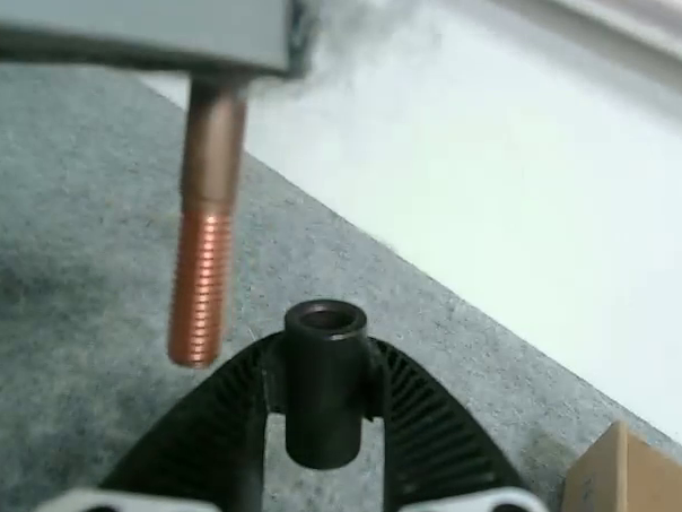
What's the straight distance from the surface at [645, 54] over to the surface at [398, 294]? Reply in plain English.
My estimate is 10 inches.

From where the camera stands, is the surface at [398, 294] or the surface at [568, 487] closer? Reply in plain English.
The surface at [568, 487] is closest.

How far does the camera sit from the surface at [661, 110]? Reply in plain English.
That's 14 inches.

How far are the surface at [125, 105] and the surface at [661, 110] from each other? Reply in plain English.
18 inches

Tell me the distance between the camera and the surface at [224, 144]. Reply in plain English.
Close to 3 inches.

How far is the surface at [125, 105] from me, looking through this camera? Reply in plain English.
19 inches or so.

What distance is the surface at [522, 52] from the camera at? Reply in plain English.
Maybe 15 inches.

